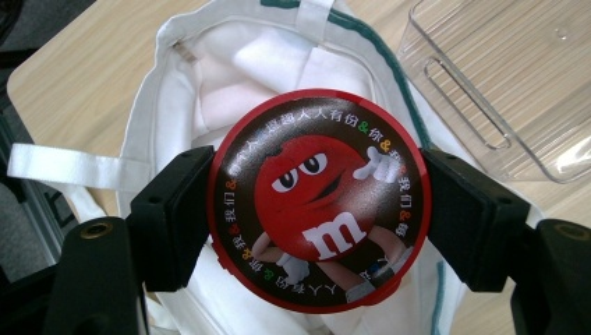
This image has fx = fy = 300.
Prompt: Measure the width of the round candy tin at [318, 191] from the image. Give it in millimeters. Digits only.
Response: 66

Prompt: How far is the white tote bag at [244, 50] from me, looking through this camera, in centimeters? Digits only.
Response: 26.6

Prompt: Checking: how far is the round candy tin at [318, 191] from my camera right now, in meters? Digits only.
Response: 0.089

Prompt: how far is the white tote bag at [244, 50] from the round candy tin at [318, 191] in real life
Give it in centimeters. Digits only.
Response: 21.5

